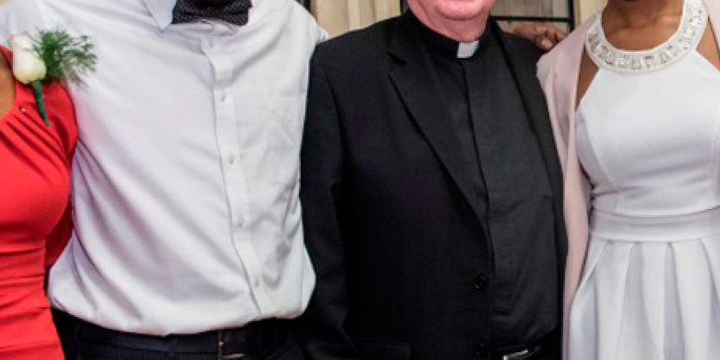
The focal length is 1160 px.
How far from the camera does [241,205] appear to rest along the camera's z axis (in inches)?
76.8

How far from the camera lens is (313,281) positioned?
6.77ft

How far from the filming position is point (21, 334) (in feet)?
5.56

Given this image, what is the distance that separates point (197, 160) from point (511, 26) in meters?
1.04

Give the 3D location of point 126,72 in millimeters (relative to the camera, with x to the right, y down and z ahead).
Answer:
(-380, -176, 1954)

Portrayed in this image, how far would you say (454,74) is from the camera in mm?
2215

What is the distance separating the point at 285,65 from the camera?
2.10 meters

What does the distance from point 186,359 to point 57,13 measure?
613 millimetres

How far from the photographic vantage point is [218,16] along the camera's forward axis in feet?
6.62

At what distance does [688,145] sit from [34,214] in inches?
46.1

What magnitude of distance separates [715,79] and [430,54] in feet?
1.82

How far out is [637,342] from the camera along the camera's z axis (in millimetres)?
2173

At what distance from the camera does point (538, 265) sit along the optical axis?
213 centimetres

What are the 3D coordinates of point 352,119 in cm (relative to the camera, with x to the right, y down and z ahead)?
(-1, -11, 210)

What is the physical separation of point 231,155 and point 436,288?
0.43 meters

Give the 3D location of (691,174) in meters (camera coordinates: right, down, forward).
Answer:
(0.63, -0.01, 2.15)

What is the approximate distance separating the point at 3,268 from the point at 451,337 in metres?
0.77

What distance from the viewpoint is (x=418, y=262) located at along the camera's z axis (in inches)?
81.2
